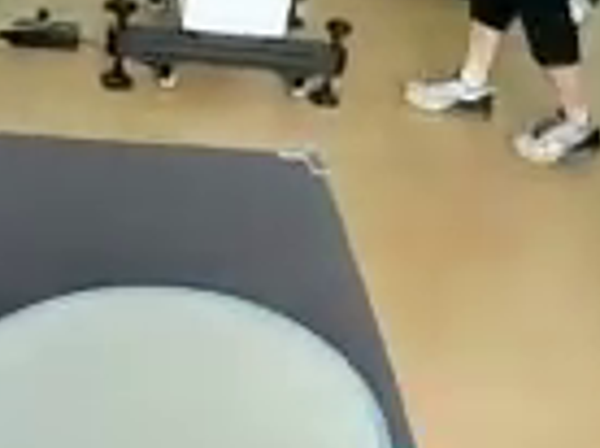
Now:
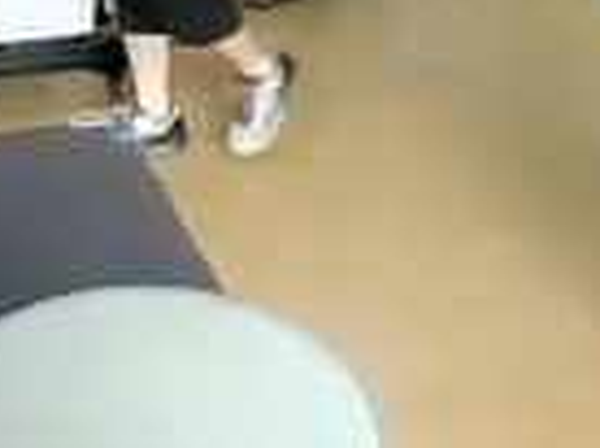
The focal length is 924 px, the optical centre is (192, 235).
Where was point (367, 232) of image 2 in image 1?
[495, 278]
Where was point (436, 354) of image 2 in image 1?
[531, 402]
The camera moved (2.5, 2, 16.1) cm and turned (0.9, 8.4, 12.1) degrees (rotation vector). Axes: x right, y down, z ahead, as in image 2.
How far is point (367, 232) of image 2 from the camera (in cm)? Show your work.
In image 1: (495, 278)
Lens distortion: too large to triangulate
Depth by eye: about 192.9 cm
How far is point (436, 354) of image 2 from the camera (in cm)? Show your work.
In image 1: (531, 402)
Lens distortion: too large to triangulate
Depth by eye: about 161.1 cm
